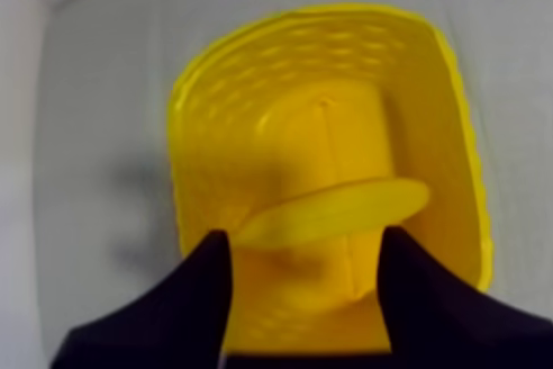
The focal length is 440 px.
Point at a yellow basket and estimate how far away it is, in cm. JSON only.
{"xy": [438, 104], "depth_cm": 25.8}
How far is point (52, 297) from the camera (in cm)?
40.6
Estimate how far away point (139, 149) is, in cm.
40.9
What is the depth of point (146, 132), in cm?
41.0
